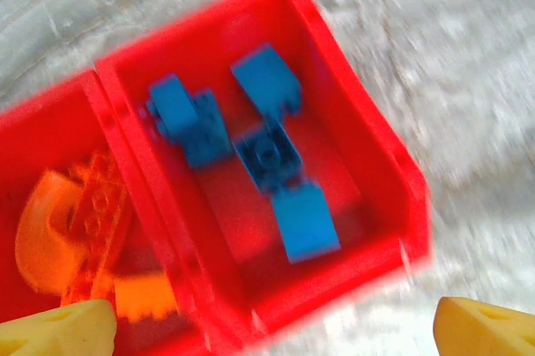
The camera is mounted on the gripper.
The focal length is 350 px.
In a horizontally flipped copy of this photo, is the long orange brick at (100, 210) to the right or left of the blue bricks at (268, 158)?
right
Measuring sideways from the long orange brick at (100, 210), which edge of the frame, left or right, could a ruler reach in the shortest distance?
left
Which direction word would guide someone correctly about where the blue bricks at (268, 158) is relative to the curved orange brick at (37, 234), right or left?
right
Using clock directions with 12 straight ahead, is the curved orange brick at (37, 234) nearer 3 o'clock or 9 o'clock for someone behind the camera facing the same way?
9 o'clock
